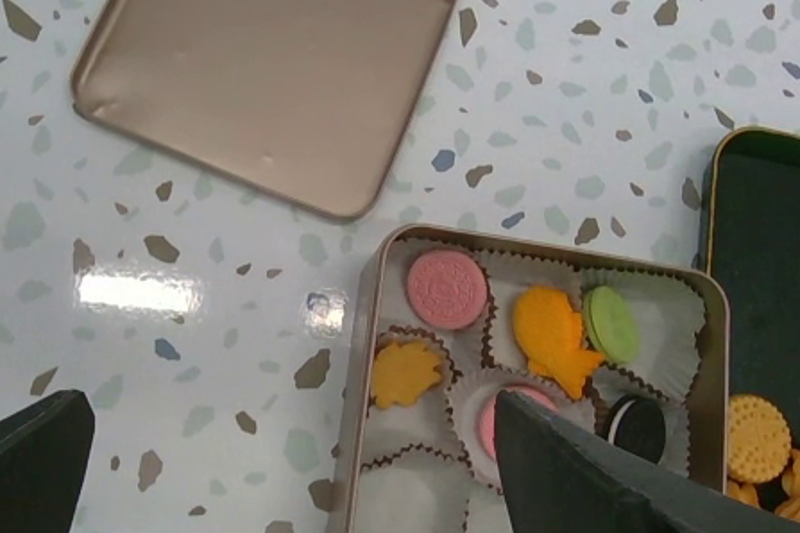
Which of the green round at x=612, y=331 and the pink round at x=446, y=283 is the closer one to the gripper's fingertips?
pink round

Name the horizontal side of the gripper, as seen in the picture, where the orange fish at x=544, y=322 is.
right

